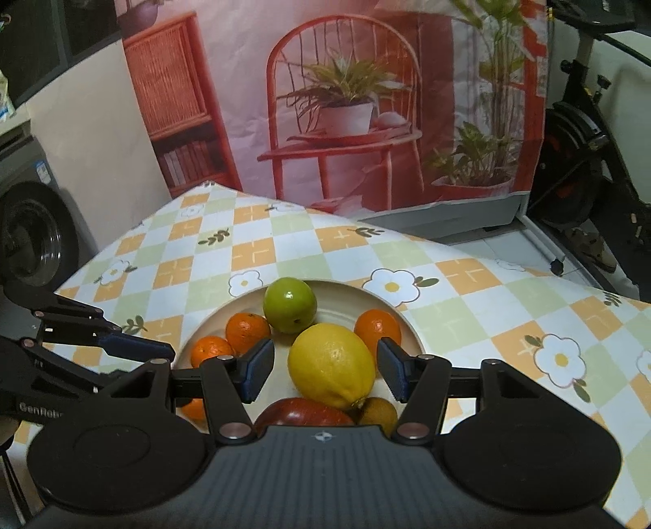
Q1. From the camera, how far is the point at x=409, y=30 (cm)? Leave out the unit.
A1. 58.5

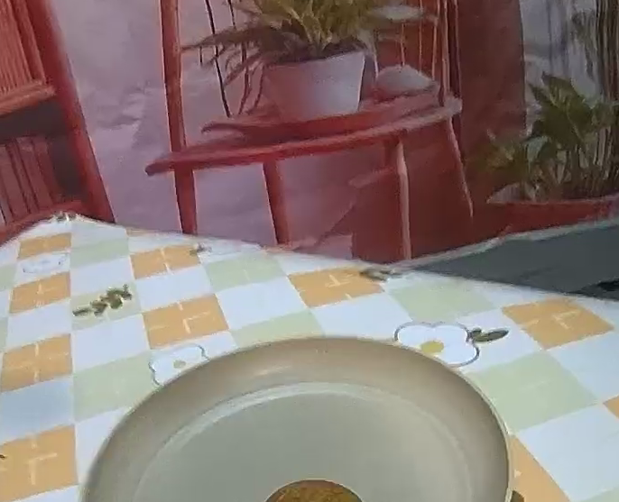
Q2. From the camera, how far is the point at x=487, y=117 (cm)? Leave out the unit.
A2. 100.7

